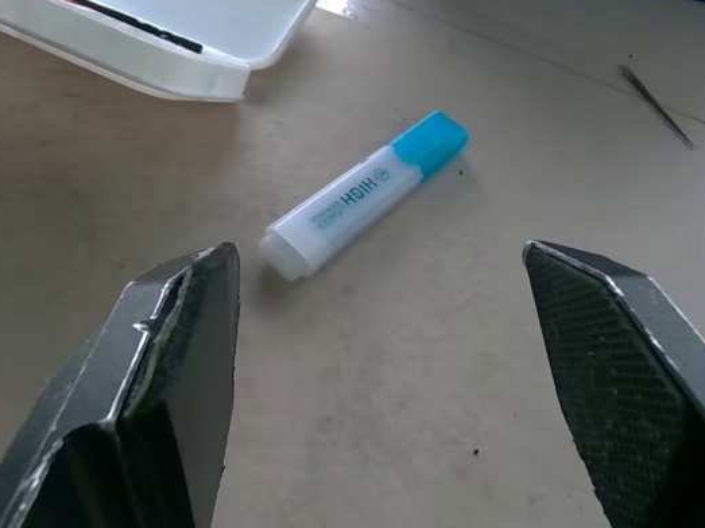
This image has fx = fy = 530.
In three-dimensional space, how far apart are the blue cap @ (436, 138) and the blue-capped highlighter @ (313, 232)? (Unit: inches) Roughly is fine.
3 inches or so.
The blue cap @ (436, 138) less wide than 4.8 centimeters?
yes
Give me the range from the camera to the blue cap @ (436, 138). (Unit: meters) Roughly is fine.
It's about 0.22 meters away.
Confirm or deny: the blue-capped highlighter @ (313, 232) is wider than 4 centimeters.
no
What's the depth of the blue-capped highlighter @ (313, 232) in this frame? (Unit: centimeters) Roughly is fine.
Depth: 19 centimeters.
